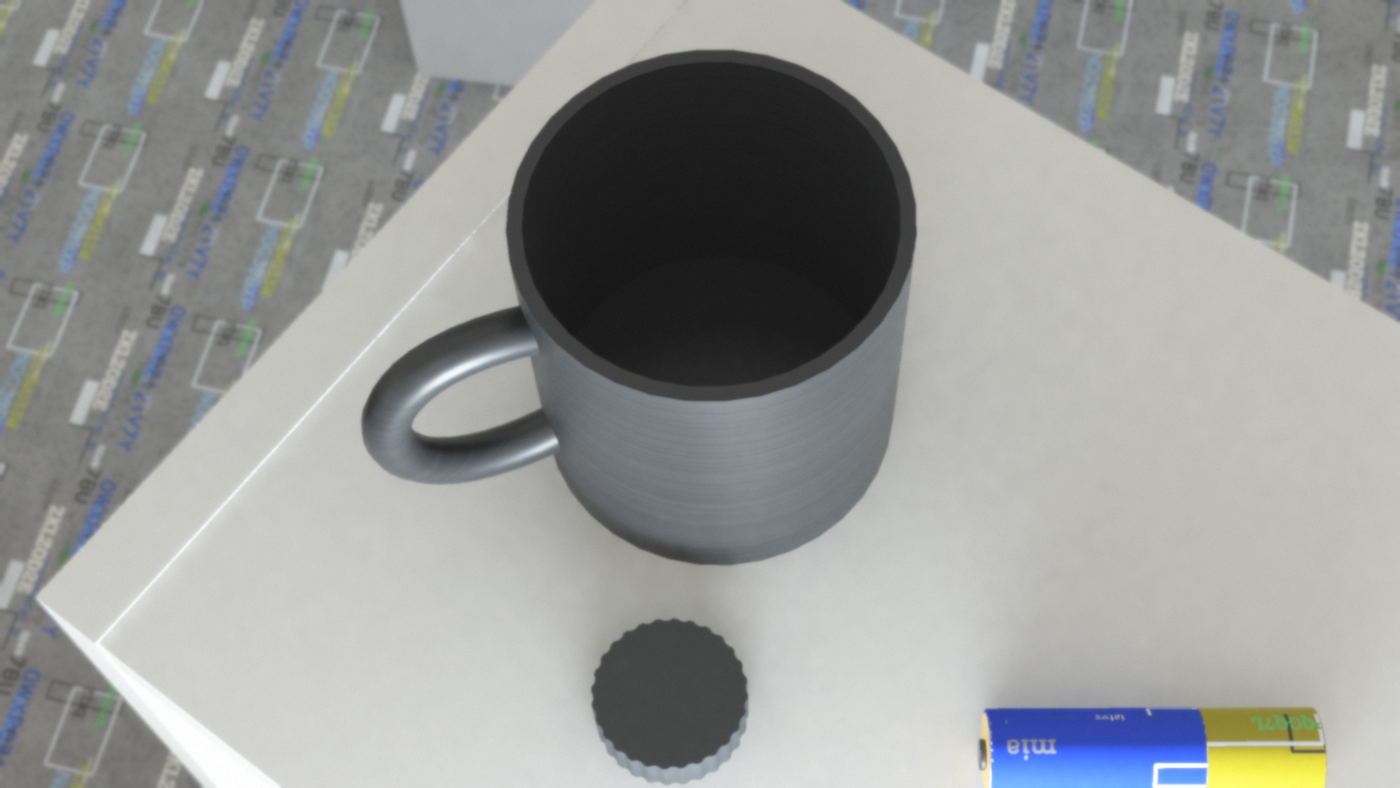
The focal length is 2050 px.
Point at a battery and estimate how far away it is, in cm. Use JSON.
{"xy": [1152, 747], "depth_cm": 39.8}
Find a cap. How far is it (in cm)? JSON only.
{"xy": [670, 701], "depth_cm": 41.2}
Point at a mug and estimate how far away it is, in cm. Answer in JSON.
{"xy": [689, 284], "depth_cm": 46.3}
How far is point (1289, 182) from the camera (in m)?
2.114
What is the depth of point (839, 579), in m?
0.435
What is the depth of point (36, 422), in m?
2.031
